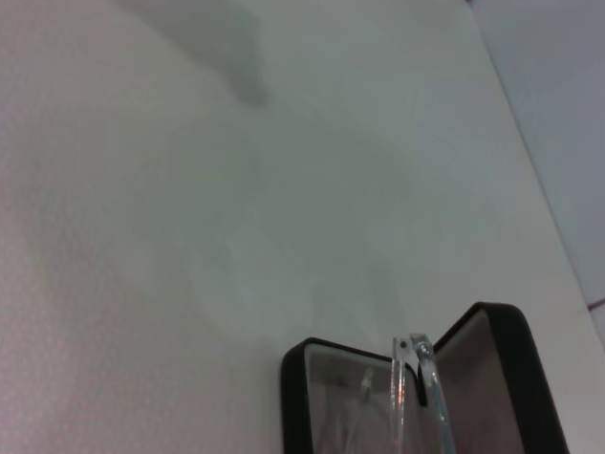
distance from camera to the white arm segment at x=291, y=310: white arm segment not found
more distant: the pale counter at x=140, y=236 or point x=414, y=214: point x=414, y=214
